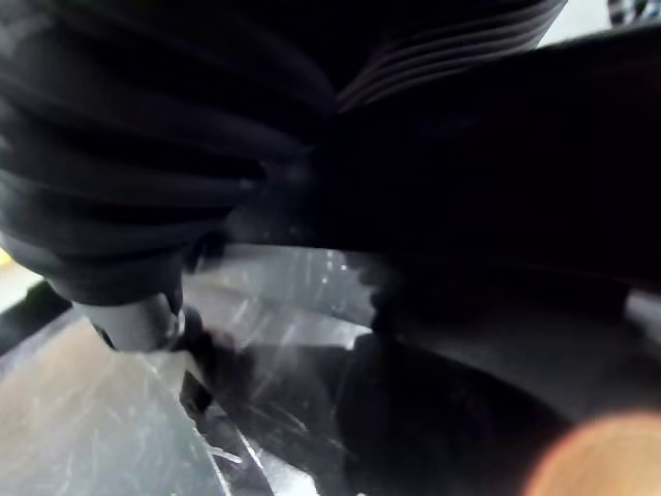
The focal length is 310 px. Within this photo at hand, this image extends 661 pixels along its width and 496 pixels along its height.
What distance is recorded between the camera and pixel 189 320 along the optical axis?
134 mm

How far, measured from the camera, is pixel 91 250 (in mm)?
67

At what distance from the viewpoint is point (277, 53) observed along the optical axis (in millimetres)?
51

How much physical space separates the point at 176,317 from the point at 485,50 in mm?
147

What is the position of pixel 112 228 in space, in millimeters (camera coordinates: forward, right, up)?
(63, -43, 6)

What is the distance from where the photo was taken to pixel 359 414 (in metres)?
0.125

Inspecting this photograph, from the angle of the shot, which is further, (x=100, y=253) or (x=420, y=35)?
(x=420, y=35)

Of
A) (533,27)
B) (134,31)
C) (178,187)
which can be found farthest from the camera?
(533,27)

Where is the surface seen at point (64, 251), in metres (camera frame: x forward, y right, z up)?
(0.066, -0.055, 0.002)

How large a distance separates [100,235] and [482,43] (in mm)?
139

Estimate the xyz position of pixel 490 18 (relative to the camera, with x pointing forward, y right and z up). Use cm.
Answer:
(12.0, 6.5, 9.5)

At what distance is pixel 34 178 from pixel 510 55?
123 mm

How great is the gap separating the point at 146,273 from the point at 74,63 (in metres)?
0.051

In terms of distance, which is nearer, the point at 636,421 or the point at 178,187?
the point at 178,187

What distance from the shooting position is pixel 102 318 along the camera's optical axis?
8.5cm

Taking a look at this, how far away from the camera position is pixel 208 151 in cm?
6.1

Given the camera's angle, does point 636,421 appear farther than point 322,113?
Yes

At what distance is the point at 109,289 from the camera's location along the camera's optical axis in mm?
78

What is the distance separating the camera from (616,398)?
0.432 feet

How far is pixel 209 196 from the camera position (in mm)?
68

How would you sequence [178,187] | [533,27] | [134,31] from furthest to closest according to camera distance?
[533,27] > [178,187] > [134,31]

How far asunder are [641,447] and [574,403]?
26mm

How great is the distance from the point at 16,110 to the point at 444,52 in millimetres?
163
